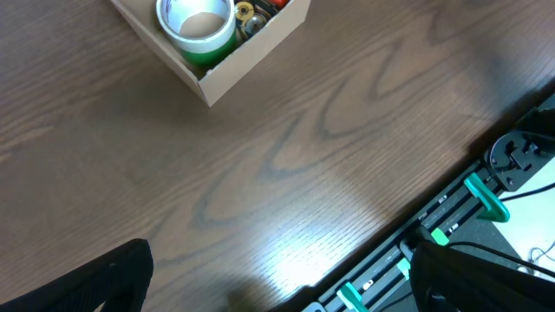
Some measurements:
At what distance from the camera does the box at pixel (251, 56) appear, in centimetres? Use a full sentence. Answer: Seen from the camera, the box at pixel (251, 56) lies at a depth of 36.0 cm.
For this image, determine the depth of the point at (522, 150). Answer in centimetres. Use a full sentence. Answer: The point at (522, 150) appears at a camera distance of 39.2 cm.
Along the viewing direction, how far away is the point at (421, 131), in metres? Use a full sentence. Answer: Seen from the camera, the point at (421, 131) lies at a depth of 0.414 m.
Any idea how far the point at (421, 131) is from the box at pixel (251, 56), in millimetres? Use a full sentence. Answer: The vector from the point at (421, 131) to the box at pixel (251, 56) has a length of 266 mm.
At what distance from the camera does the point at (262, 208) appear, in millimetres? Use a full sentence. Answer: The range from the camera to the point at (262, 208) is 382 mm.
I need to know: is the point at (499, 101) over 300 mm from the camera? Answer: Yes
